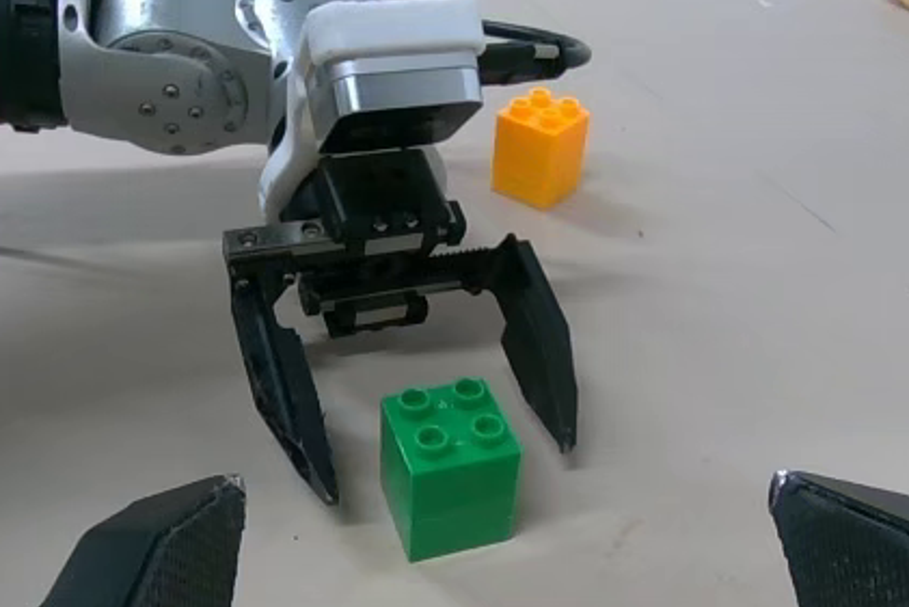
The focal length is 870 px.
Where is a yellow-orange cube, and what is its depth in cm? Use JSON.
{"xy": [540, 128], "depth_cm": 36.2}
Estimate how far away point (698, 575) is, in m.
0.235
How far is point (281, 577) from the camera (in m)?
0.229
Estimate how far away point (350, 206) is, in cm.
24.9
